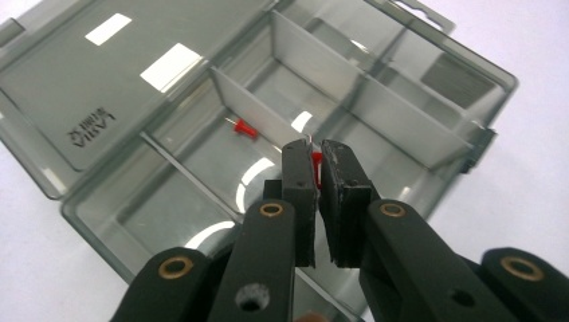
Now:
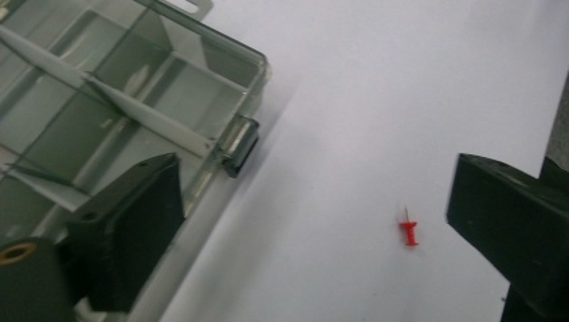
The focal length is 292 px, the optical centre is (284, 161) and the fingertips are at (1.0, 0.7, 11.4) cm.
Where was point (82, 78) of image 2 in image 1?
[359, 74]
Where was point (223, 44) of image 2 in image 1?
[466, 61]
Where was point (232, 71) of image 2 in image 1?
[451, 86]
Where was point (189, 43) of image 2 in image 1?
[420, 56]
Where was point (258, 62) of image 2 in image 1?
[503, 82]
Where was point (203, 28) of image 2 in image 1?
[451, 45]
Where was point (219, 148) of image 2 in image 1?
[471, 152]
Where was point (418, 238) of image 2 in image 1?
out of view
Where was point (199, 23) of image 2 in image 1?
[450, 39]
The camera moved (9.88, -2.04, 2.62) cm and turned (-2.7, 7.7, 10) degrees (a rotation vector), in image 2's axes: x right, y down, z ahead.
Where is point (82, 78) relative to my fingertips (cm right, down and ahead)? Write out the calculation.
In image 1: (359, 74)
Lens distortion: small
Without the rotation = (359, 74) rotated by (2.7, -7.7, -10) degrees = (302, 53)
Parallax in x = 302 - 82 = 220 px
Pixels from centre = 302 - 284 = 18 px
Depth = (focal length * move right - pixels from centre * move ahead) / parallax = (292 * 9.88 - 18 * 2.62) / 220 = (2884.96 - 47.16) / 220 = 2837.8 / 220 = 12.9 cm
Right of the camera = (x - centre x) * depth / focal length = (82 - 284) * 12.9 / 292 = -8.9 cm
Down from the camera = (y - centre y) * depth / focal length = (78 - 161) * 12.9 / 292 = -3.7 cm
Offset = (right, down, depth) - fingertips = (-8.9, -3.7, 12.9) - (1.0, 0.7, 11.4) = (-9.9, -4.4, 1.5) cm
Between the fingers? no
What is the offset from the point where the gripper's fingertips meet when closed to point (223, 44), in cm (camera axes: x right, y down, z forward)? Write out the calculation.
In image 1: (466, 61)
Lens distortion: small
Without the rotation = (466, 61) rotated by (2.7, -7.7, -10) degrees = (399, 27)
Parallax in x = 399 - 223 = 176 px
Pixels from centre = 399 - 284 = 115 px
Depth = (focal length * move right - pixels from centre * move ahead) / parallax = (292 * 9.88 - 115 * 2.62) / 176 = (2884.96 - 301.3) / 176 = 2583.66 / 176 = 14.7 cm
Right of the camera = (x - centre x) * depth / focal length = (223 - 284) * 14.7 / 292 = -3.1 cm
Down from the camera = (y - centre y) * depth / focal length = (44 - 161) * 14.7 / 292 = -5.9 cm
Offset = (right, down, depth) - fingertips = (-3.1, -5.9, 14.7) - (1.0, 0.7, 11.4) = (-4.1, -6.6, 3.3) cm
Between the fingers? no
